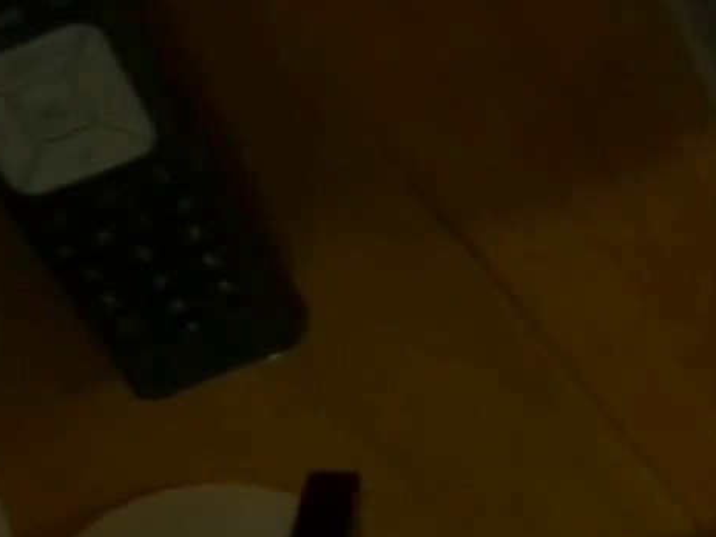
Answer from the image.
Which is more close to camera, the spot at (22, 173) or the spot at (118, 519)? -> the spot at (22, 173)
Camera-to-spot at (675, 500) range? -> about 43.9cm
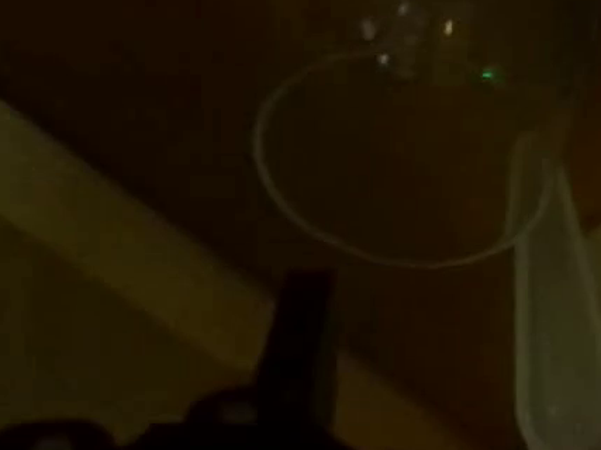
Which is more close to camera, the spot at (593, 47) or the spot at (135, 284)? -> the spot at (593, 47)
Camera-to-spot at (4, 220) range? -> about 39.1cm
